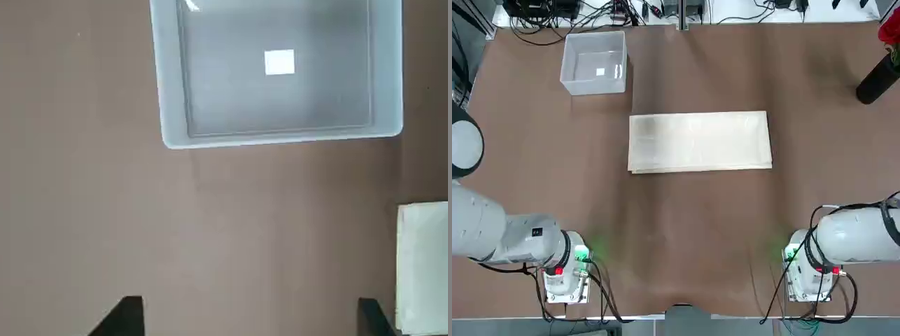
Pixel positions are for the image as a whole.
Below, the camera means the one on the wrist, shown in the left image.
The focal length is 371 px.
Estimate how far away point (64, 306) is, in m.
0.630
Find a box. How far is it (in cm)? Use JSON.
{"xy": [278, 50], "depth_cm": 57.8}
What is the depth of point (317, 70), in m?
0.582
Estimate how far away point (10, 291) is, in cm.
62.6
